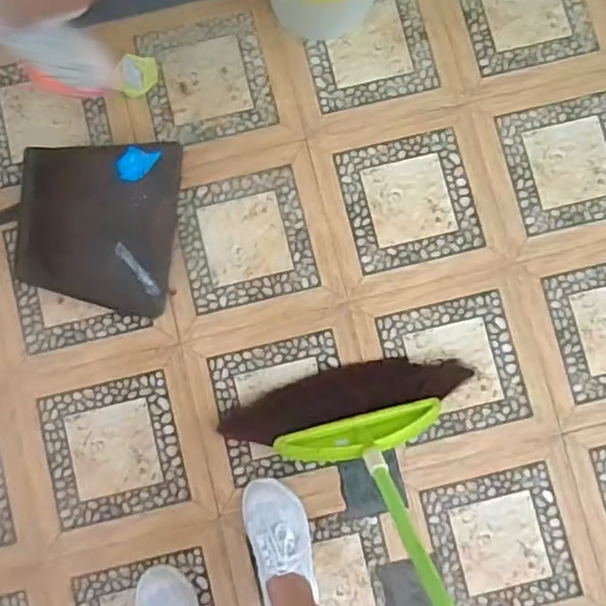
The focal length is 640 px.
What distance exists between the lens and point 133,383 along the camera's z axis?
108.5 centimetres

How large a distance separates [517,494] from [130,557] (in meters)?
0.648

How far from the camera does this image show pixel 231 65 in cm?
110.3

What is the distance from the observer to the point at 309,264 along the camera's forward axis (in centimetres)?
111.6

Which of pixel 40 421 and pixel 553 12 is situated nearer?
pixel 40 421

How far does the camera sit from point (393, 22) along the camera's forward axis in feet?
3.718

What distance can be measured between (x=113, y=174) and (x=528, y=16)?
0.789 m

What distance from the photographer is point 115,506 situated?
107.8cm

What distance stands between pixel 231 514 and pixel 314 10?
2.868 ft

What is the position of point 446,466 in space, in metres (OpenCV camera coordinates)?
(0.236, 0.270, 1.131)

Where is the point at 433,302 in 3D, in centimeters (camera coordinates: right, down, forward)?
(22.2, -0.3, 114.3)

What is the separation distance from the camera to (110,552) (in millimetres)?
1074

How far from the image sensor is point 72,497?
1.067 meters

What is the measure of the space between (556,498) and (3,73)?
3.912ft

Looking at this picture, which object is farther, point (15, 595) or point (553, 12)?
point (553, 12)

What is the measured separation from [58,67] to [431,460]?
34.05 inches

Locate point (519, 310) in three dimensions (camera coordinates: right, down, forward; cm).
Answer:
(36.6, 1.0, 114.4)

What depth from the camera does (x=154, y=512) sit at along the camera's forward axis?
42.65 inches

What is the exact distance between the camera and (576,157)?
1.156 m

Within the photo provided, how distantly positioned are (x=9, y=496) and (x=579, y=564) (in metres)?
0.943

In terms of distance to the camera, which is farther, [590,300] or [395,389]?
[590,300]
